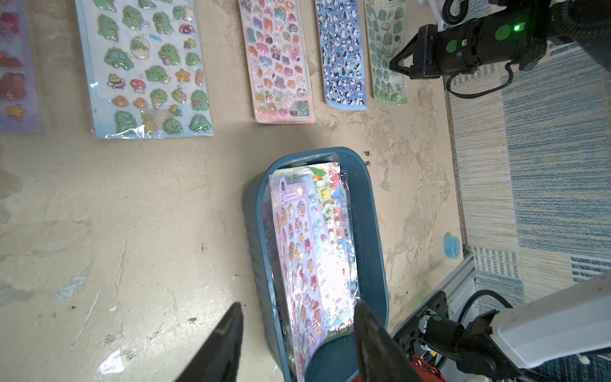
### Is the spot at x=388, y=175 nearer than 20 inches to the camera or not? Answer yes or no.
yes

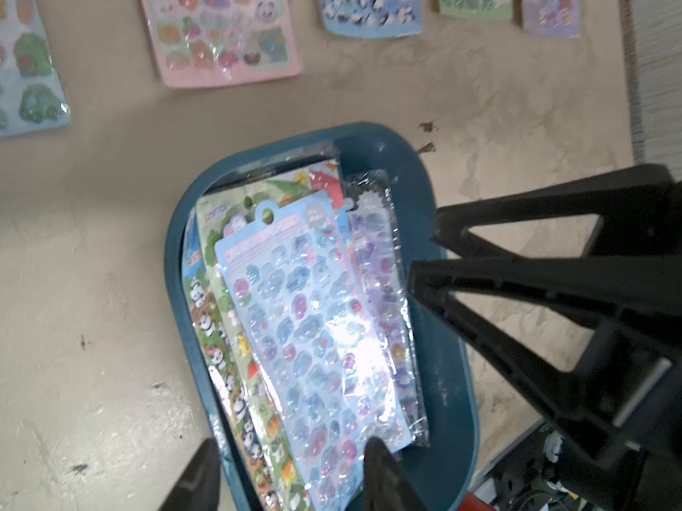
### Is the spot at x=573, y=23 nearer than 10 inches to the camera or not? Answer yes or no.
no

